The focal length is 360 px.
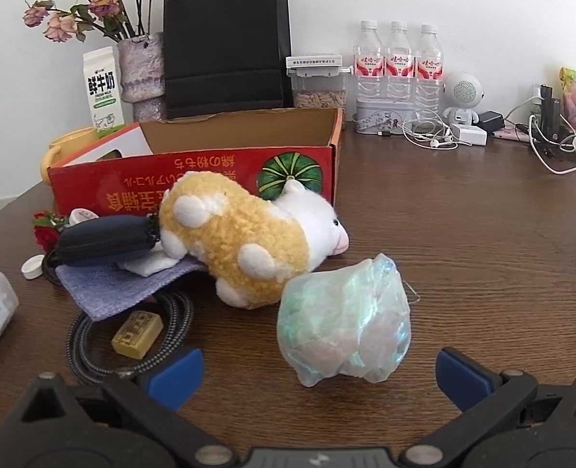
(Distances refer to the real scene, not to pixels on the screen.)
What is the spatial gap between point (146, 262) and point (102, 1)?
2.053 ft

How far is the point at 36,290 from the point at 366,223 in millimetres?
316

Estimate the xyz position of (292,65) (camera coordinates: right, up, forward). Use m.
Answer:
(0.002, 0.295, 0.580)

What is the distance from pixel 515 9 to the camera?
1.816 ft

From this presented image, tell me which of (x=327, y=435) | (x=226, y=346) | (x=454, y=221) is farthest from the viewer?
(x=454, y=221)

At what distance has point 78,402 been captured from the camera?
0.217ft

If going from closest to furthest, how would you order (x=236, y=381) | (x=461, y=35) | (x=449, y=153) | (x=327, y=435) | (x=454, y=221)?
(x=327, y=435), (x=236, y=381), (x=454, y=221), (x=449, y=153), (x=461, y=35)

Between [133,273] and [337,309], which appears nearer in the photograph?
[337,309]

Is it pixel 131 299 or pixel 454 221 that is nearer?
pixel 131 299

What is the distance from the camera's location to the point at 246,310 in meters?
0.231

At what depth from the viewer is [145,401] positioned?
71mm

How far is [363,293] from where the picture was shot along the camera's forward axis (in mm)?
151

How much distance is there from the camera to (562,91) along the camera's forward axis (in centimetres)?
59.7

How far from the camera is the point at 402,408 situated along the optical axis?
0.509ft

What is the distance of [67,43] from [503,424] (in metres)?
1.152

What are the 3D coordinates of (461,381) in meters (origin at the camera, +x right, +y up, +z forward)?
(0.056, -0.047, 0.100)

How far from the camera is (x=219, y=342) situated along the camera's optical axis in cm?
20.6

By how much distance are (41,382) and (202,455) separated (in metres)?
0.052

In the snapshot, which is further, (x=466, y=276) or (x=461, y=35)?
(x=461, y=35)

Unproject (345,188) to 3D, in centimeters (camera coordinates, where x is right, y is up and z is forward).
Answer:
(6.6, 5.3, 40.8)

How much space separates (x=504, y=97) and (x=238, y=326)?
766mm

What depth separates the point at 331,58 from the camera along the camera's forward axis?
571 millimetres

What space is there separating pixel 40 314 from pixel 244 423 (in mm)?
201
